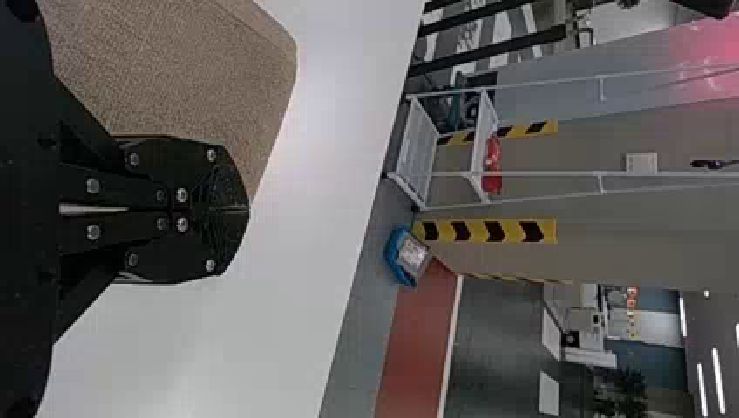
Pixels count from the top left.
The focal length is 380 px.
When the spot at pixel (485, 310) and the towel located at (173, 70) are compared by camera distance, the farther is the spot at pixel (485, 310).
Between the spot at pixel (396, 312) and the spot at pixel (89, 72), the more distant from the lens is the spot at pixel (396, 312).
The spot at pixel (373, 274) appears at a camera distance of 1.99m.
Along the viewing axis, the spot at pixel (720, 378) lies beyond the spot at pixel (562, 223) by 5.26m.
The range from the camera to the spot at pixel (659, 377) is 10.08m.
